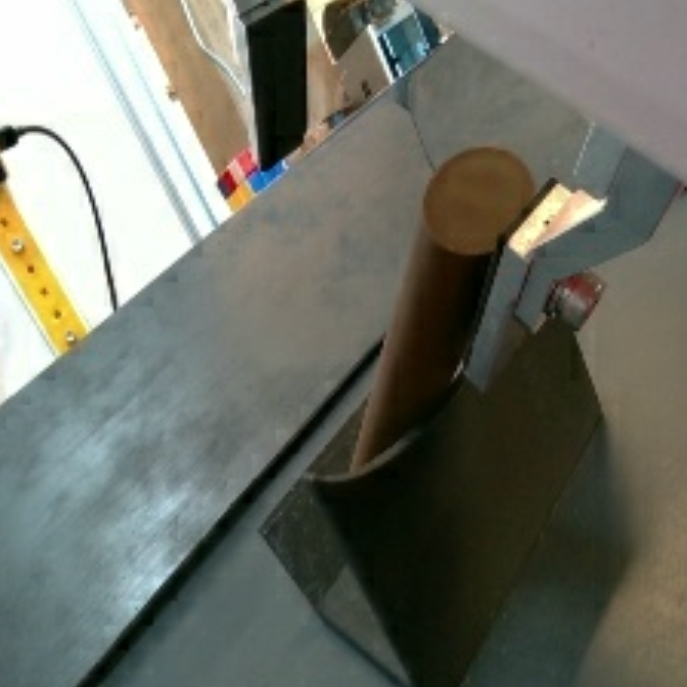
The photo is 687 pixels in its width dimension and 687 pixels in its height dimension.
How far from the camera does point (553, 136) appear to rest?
1.291 feet

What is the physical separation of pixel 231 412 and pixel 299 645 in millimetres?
194

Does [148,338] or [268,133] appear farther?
[148,338]

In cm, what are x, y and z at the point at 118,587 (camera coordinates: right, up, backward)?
(-15.3, -12.4, -32.4)

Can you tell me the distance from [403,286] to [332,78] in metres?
3.284

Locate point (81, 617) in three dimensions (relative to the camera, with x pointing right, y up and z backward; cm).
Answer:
(-17.3, -13.6, -31.5)

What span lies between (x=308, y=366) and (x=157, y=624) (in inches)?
7.12

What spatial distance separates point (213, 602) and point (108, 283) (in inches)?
13.47

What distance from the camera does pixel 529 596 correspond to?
0.544 ft

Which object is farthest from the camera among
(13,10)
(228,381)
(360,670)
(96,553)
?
(13,10)

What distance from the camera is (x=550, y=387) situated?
0.619ft

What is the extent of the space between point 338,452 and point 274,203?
0.310 m

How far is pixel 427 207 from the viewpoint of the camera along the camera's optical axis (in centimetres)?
11.5

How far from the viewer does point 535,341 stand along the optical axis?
0.608 feet

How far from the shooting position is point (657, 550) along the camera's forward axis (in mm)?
150

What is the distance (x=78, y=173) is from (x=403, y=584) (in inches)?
20.35

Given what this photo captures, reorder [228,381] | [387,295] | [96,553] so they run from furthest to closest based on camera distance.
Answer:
[387,295]
[228,381]
[96,553]

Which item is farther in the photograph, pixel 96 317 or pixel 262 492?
pixel 96 317

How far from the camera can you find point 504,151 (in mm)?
125

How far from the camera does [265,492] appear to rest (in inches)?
14.25

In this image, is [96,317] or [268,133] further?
[96,317]

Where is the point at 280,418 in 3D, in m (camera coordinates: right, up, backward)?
(-0.050, -0.045, -0.385)

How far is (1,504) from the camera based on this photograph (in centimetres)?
35.2
